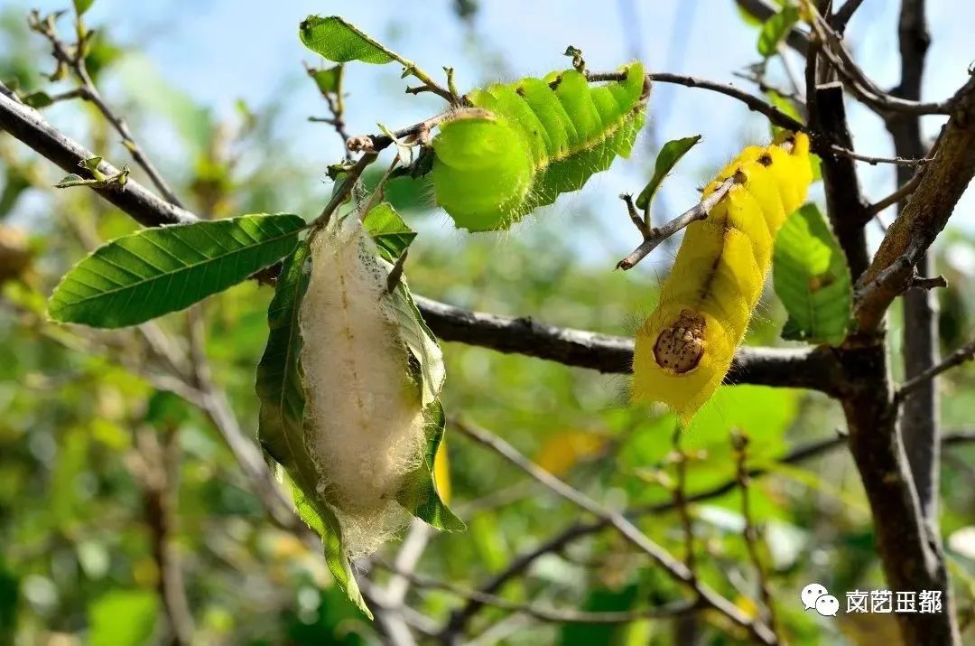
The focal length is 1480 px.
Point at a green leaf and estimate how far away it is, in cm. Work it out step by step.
Pixel: (292, 417)
Opposite edges: (283, 263), (366, 613)
Apparent size = √((366 - 283)² + (613 - 263)²) = 360 px
Physical size ≈ 5.6 cm
Depth = focal length × physical size / apparent size = 1480 × 5.6 / 360 = 23.0 cm
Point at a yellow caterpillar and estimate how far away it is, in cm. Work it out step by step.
Pixel: (719, 276)
Opposite edges: (658, 399), (789, 134)
Apparent size = √((789 - 658)² + (399 - 134)²) = 296 px
Physical size ≈ 4.9 cm
Depth = focal length × physical size / apparent size = 1480 × 4.9 / 296 = 24.5 cm
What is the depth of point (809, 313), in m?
0.22
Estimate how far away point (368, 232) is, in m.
0.24
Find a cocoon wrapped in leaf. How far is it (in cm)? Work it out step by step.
Pixel: (358, 388)
Opposite edges: (344, 218), (374, 548)
Apparent size = √((374 - 344)² + (548 - 218)²) = 331 px
Physical size ≈ 5.3 cm
Depth = focal length × physical size / apparent size = 1480 × 5.3 / 331 = 23.7 cm
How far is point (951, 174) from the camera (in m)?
0.24
